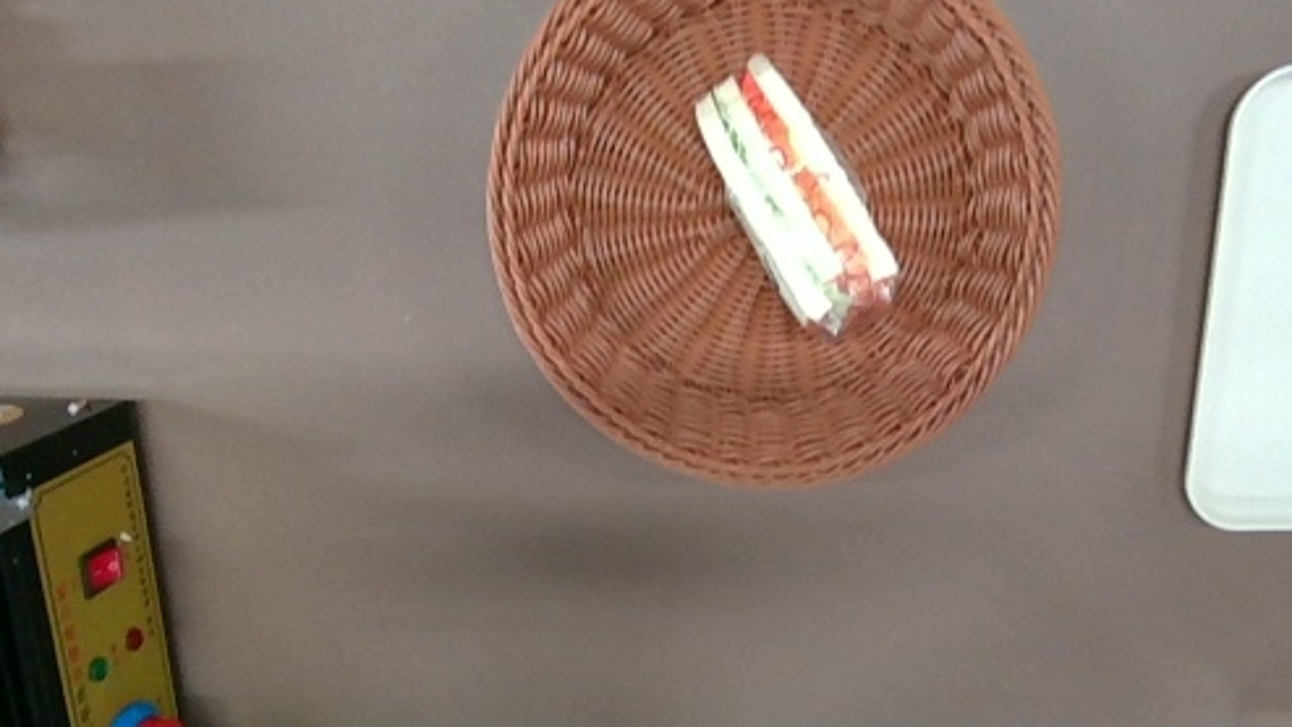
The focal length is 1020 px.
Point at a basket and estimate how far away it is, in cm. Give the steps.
Pixel: (592, 322)
Opposite edges: (487, 194), (1057, 194)
Span in pixels = 1057 - 487 = 570 px
Real span ~ 29.2 cm
Depth = focal length * real span / span in pixels = 1020 * 29.2 / 570 = 52.3 cm
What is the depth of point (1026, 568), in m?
0.635
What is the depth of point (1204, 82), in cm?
55.1
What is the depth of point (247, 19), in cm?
55.2
